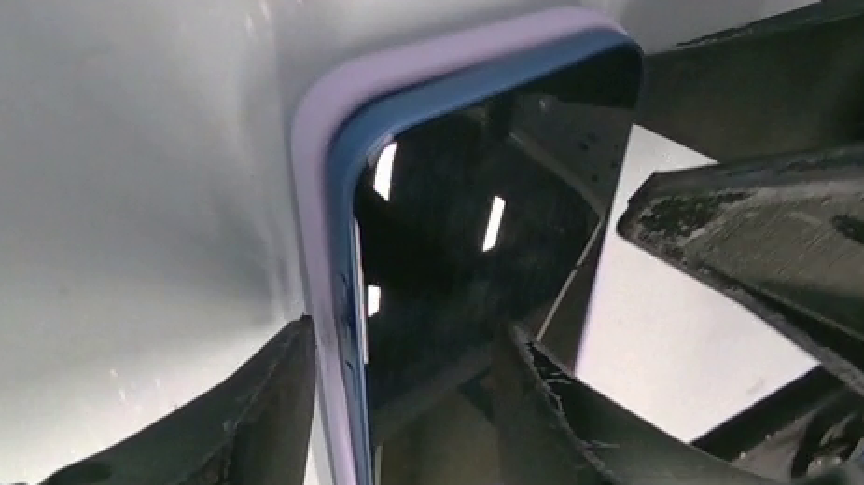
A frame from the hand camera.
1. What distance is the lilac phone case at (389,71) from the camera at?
13.0 cm from the camera.
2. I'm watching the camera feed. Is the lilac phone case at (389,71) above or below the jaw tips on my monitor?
In the picture, the lilac phone case at (389,71) is above the jaw tips.
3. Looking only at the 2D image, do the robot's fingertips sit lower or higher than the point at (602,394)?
In the 2D image, the robot's fingertips appear higher than the point at (602,394).
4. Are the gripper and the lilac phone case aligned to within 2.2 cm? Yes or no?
No
